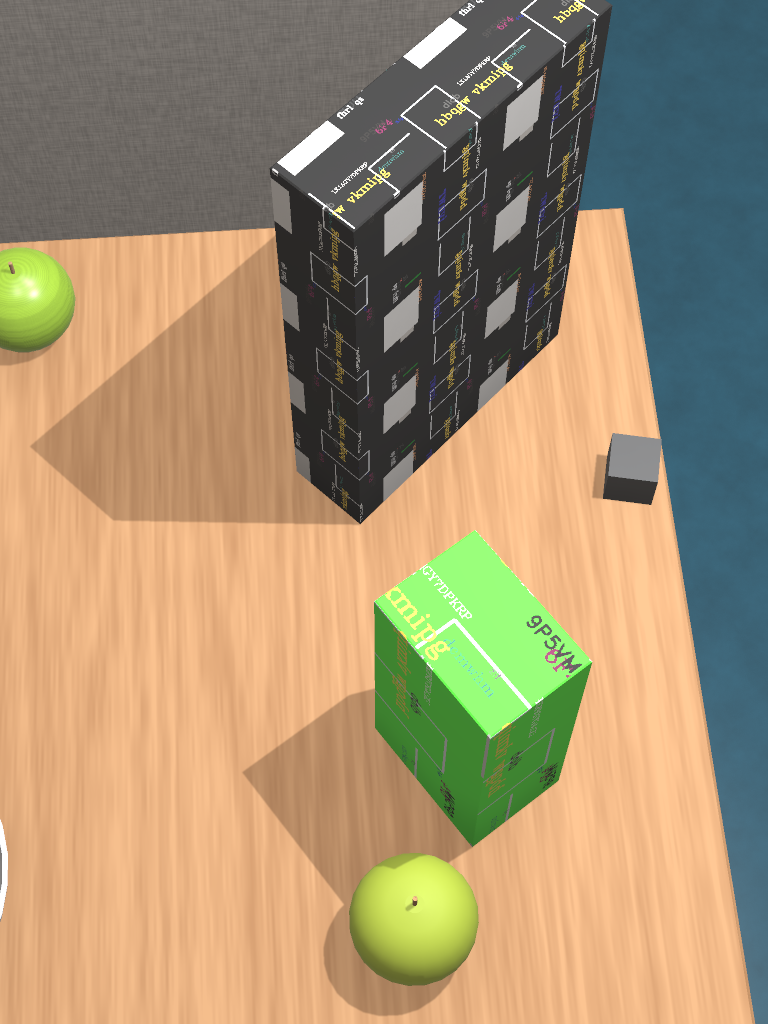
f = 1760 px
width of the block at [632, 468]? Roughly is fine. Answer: roughly 3 centimetres
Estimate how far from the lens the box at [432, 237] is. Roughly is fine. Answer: Somewhere near 88 centimetres.
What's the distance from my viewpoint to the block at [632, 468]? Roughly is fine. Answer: Roughly 106 centimetres.
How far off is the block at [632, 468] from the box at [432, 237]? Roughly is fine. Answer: About 24 centimetres apart.
